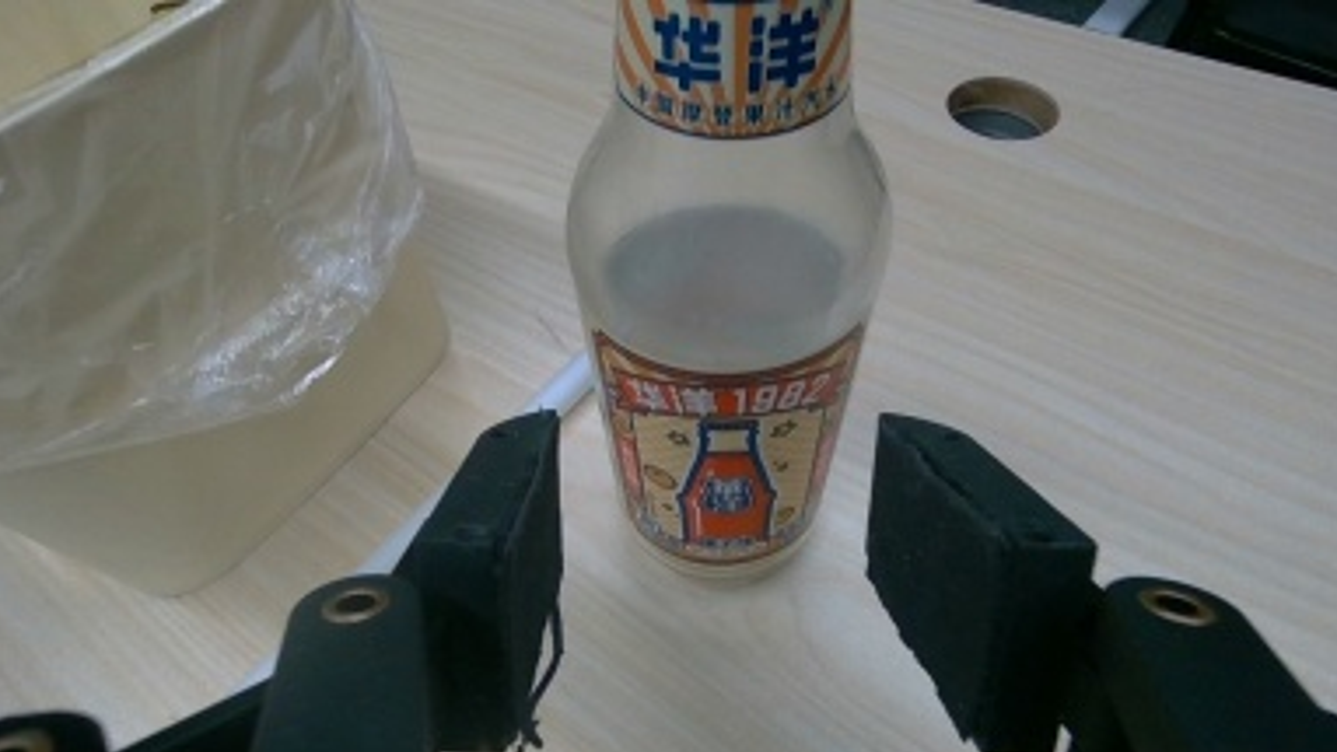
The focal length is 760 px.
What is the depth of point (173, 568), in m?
0.227
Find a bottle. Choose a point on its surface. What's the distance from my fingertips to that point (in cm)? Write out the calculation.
Where the fingertips would meet: pixel (709, 463), depth ≈ 11.2 cm
Bottle: pixel (726, 330), depth ≈ 13.4 cm
Forward = object depth - fingertip depth = 13.4 - 11.2 = 2.2 cm
Right of the fingertips ≈ 0.5 cm
Down from the fingertips ≈ -2.2 cm
Distance = √(forward² + right² + down²) = √(2.2² + 0.5² + (-2.2)²) = 3.2 cm
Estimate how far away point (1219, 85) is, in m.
0.350
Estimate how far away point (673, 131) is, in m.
0.117
